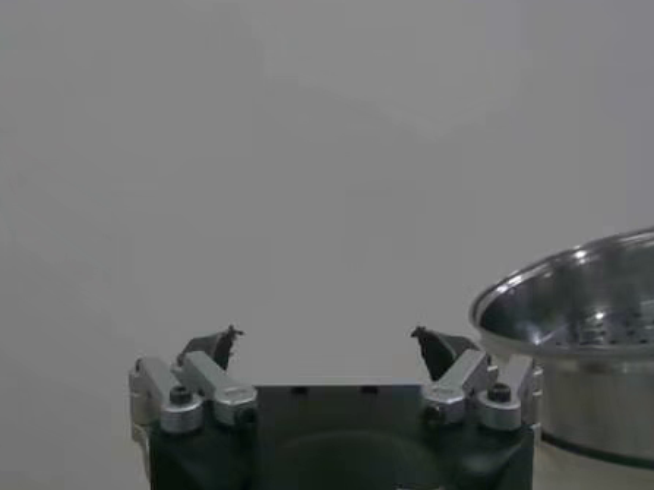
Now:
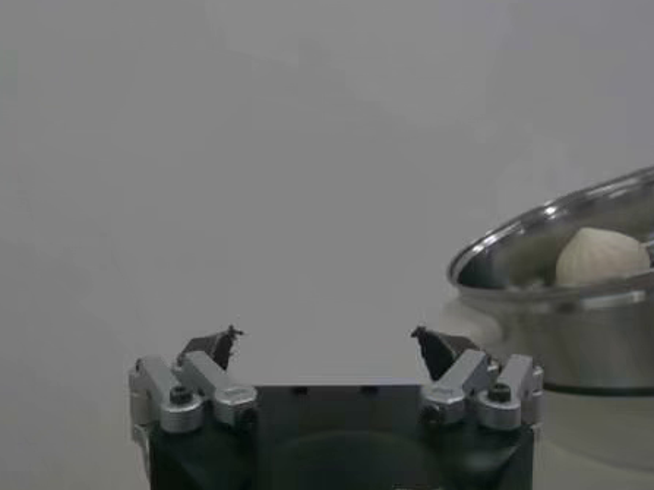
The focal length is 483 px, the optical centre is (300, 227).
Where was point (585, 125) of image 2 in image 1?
[622, 165]
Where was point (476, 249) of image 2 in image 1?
[500, 289]
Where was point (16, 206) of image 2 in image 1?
[45, 209]
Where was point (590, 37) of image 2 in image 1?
[632, 76]
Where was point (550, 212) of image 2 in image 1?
[580, 256]
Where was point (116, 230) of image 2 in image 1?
[139, 239]
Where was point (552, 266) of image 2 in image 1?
[579, 313]
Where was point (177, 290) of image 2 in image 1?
[195, 303]
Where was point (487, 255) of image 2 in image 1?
[512, 296]
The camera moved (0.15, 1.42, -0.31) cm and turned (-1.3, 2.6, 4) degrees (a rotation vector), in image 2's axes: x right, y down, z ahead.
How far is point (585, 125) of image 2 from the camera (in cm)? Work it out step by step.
In image 1: (622, 165)
Lens distortion: small
With the camera's turn undone = (622, 165) rotated by (1.3, -2.6, -4) degrees = (587, 135)
Parallax in y = 135 - 125 = 10 px
Pixels from centre = 135 - 227 = -92 px
Depth = (focal length × move down - pixels from centre × move ahead) / parallax = (483 × 1.42 - (-92) × (-0.31)) / 10 = (685.86 - 28.52) / 10 = 657.34 / 10 = 65.7 cm
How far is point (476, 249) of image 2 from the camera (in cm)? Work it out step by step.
In image 1: (500, 289)
Lens distortion: small
With the camera's turn undone = (500, 289) rotated by (1.3, -2.6, -4) degrees = (478, 264)
Parallax in y = 264 - 249 = 15 px
Pixels from centre = 264 - 227 = 37 px
Depth = (focal length × move down - pixels from centre × move ahead) / parallax = (483 × 1.42 - 37 × (-0.31)) / 15 = (685.86 - (-11.47)) / 15 = 697.33 / 15 = 46.5 cm
